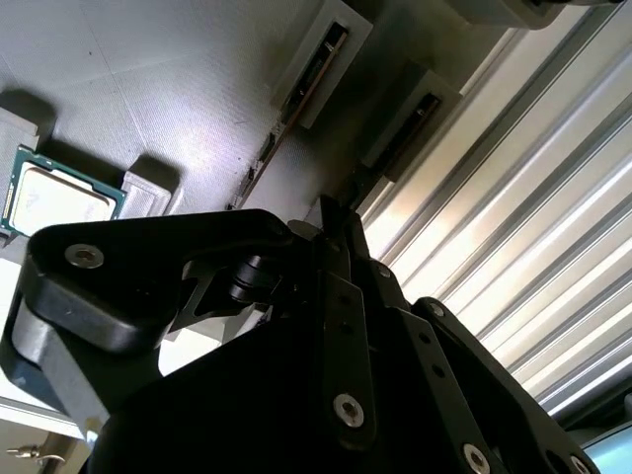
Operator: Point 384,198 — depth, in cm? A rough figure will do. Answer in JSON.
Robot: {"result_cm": 17}
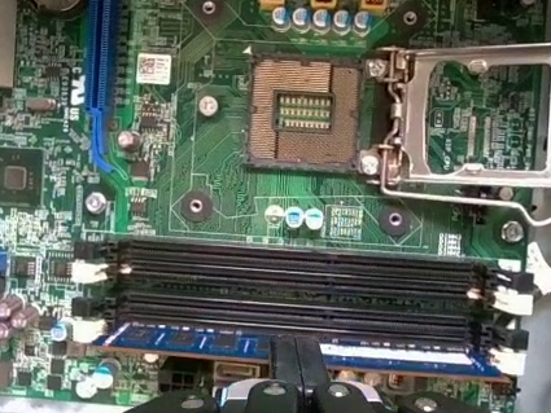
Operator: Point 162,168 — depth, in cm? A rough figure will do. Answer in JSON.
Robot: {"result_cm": 19}
